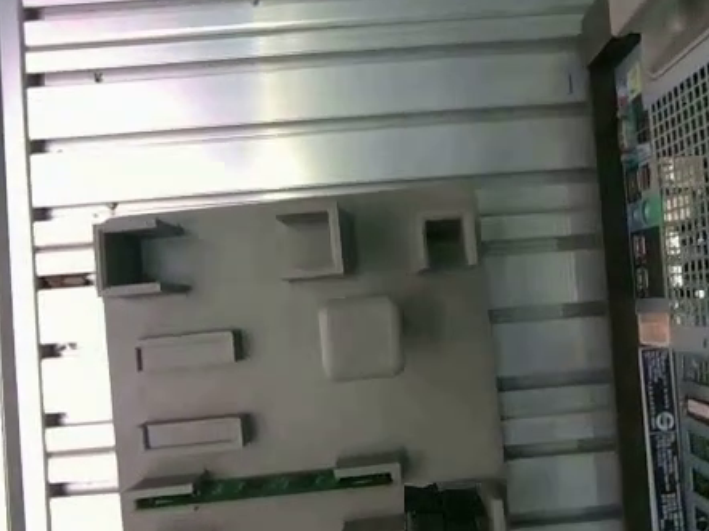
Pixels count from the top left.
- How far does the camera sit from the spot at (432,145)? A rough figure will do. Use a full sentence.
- The distance from the camera to the spot at (432,145) is 37 centimetres.
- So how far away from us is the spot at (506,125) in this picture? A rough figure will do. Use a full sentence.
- From the viewpoint of this photo, the spot at (506,125) is 37 centimetres away.
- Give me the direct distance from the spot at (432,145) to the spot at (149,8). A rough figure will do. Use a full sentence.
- The 3D distance between the spot at (432,145) and the spot at (149,8) comes to 19 centimetres.
